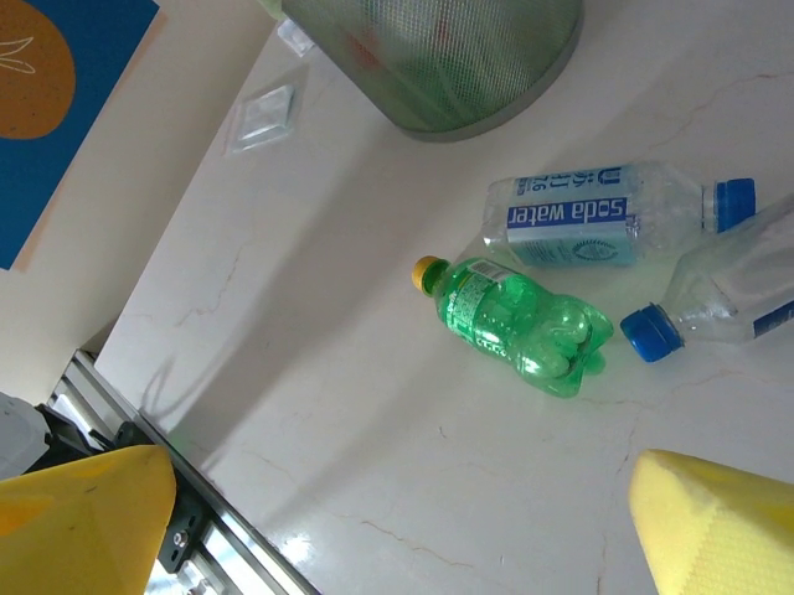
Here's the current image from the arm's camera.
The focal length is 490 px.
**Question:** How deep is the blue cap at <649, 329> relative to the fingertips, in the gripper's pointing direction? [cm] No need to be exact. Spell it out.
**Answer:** seventeen centimetres

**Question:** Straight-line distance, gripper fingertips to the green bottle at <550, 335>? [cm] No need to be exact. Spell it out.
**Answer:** twenty-two centimetres

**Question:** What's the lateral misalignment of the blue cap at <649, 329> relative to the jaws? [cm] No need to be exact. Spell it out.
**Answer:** right fourteen centimetres

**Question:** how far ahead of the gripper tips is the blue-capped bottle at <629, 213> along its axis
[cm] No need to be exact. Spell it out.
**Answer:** twenty-two centimetres

